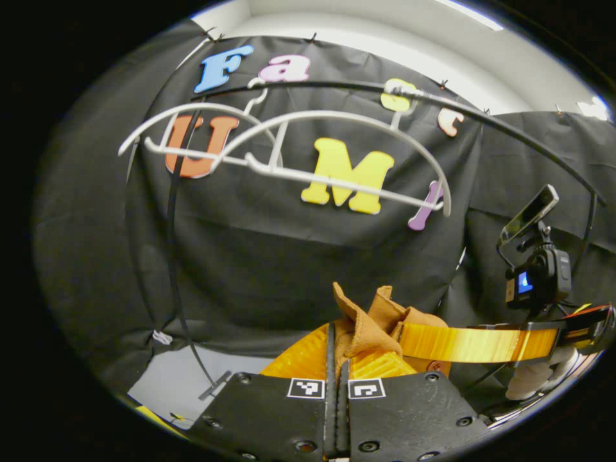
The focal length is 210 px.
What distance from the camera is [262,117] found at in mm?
679

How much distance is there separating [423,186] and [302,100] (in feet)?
2.139

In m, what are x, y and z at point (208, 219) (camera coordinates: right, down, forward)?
(-0.393, -0.053, 0.743)

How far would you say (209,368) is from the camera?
794 millimetres

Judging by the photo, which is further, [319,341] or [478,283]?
[478,283]

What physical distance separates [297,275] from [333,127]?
693 mm

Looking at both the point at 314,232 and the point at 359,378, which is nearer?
the point at 359,378

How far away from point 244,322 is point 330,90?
4.111ft

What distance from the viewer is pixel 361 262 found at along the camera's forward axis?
87.2 centimetres

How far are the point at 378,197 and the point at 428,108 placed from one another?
57.7 cm

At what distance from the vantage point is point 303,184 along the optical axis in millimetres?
751

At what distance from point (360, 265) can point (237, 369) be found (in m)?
0.953

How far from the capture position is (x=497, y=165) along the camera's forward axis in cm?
62.9

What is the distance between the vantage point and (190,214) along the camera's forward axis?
732 millimetres

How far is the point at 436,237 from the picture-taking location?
2.802 ft

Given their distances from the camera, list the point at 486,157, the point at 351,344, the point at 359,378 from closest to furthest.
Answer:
1. the point at 359,378
2. the point at 351,344
3. the point at 486,157

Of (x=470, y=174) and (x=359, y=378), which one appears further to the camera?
(x=470, y=174)

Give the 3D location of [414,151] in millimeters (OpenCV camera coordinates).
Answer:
(438, -392, 740)

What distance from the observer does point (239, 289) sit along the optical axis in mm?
849

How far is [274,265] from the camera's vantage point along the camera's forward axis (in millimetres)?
826

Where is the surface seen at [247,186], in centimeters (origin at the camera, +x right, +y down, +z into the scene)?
(-22.8, -18.4, 72.9)

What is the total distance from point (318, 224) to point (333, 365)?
718 millimetres

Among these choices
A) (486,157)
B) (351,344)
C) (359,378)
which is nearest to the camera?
(359,378)
